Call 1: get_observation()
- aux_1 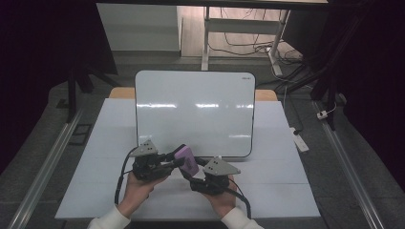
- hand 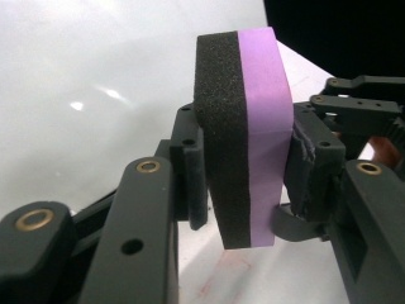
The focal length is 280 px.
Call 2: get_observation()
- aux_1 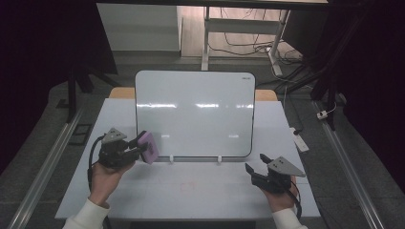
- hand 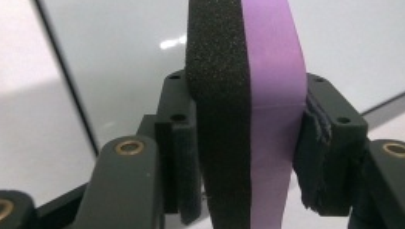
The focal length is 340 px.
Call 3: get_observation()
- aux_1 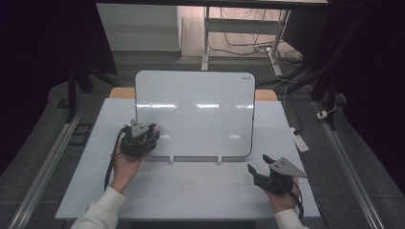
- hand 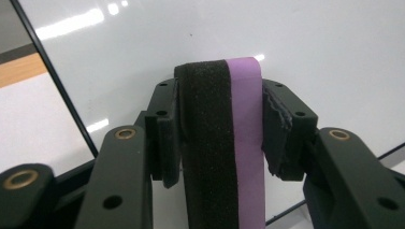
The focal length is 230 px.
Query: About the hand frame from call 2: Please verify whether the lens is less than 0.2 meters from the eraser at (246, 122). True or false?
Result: True
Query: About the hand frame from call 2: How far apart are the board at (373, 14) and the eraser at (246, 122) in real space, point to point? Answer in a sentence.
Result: Going straight from the board at (373, 14) to the eraser at (246, 122) covers 0.193 meters.
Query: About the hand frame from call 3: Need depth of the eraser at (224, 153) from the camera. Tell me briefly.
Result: The eraser at (224, 153) sits 0.099 meters from the camera.
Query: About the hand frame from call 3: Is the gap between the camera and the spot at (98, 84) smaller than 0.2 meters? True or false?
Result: True
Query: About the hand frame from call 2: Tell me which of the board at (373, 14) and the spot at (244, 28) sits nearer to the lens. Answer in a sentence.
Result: In the depth comparison of the board at (373, 14) and the spot at (244, 28), the closer one is the spot at (244, 28).
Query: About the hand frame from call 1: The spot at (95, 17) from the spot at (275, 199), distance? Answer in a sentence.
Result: The distance of the spot at (95, 17) from the spot at (275, 199) is about 0.159 meters.
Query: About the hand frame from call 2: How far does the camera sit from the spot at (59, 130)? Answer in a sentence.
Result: The spot at (59, 130) has a depth from the camera of 0.253 meters.
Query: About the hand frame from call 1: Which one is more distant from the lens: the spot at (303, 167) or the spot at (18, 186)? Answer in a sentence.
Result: Measured from the camera, the farther of the spot at (303, 167) and the spot at (18, 186) is the spot at (18, 186).
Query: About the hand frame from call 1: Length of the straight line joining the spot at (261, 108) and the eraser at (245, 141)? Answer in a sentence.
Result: The distance of the spot at (261, 108) from the eraser at (245, 141) is about 0.013 meters.
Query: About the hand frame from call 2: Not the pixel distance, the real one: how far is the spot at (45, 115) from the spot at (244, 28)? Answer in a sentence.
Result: The segment joining the spot at (45, 115) and the spot at (244, 28) has a length of 0.208 meters.
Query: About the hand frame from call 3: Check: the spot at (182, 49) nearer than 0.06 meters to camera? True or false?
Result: False
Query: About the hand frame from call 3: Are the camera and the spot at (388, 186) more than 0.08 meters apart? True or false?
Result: False
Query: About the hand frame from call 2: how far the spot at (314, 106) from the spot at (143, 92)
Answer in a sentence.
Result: The segment joining the spot at (314, 106) and the spot at (143, 92) has a length of 0.105 meters.
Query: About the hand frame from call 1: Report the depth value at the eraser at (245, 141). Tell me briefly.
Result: The eraser at (245, 141) sits 0.097 meters from the camera.
